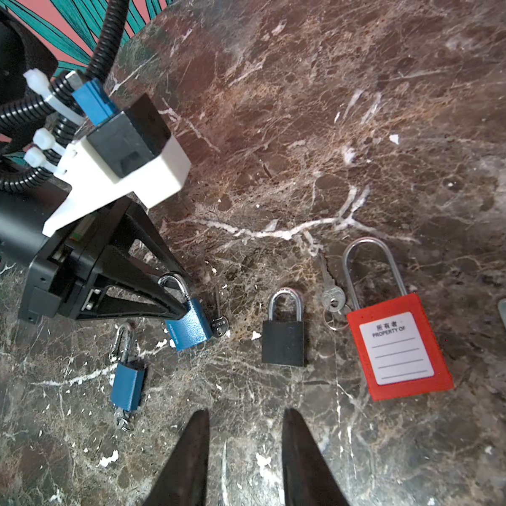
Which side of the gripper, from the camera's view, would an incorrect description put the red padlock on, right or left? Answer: left
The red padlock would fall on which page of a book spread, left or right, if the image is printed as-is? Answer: right
